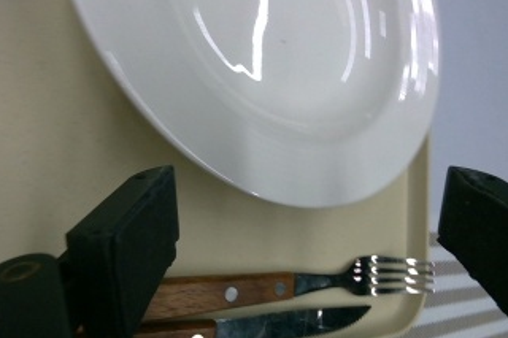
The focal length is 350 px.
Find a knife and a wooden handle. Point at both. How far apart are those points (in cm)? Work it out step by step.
Knife: pixel (203, 335), depth ≈ 14.3 cm
Wooden handle: pixel (186, 295), depth ≈ 14.3 cm
Offset in the image plane ≈ 1.8 cm
Depth offset = 14.3 − 14.3 = 0.0 cm
Distance = √(offset in the image plane² + depth offset²) = √(1.8² + 0.0²) = 1.8 cm
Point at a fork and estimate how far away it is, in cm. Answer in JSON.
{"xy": [378, 275], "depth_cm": 21.8}
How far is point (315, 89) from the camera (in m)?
0.189
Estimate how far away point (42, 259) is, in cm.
6.0
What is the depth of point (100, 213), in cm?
6.6
